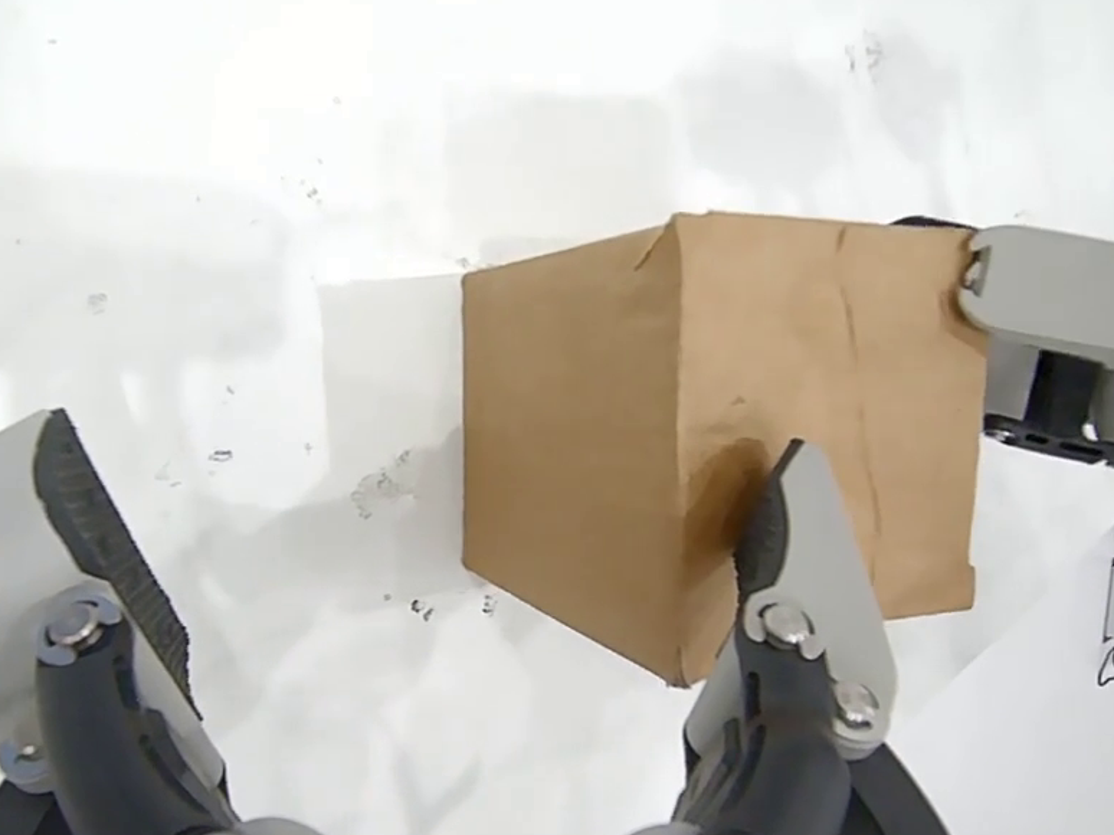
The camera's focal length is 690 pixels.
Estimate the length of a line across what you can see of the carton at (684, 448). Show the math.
Actual size ~ 11.4 cm
Edge pixels: (463, 450), (977, 447)
Size in the image = sqrt((977 - 463)**2 + (450 - 447)**2) = 514 px
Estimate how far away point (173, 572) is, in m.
0.150
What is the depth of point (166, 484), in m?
0.148
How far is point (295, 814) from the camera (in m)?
0.167
